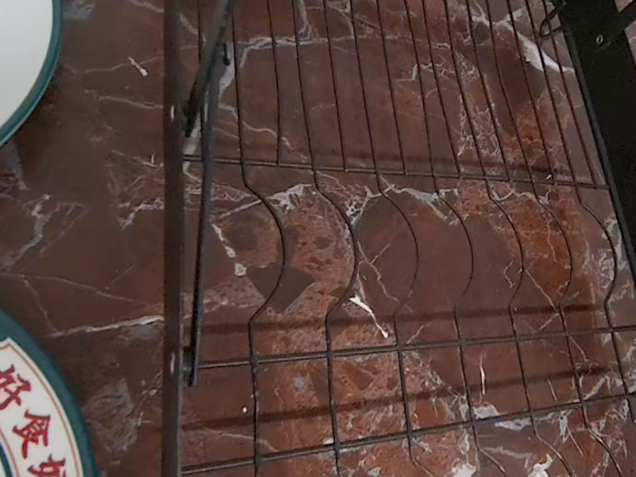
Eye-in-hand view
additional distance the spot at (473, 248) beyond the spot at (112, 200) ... 0.056 metres
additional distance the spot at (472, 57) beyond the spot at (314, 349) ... 0.107 metres
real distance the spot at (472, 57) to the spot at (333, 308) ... 0.207 metres
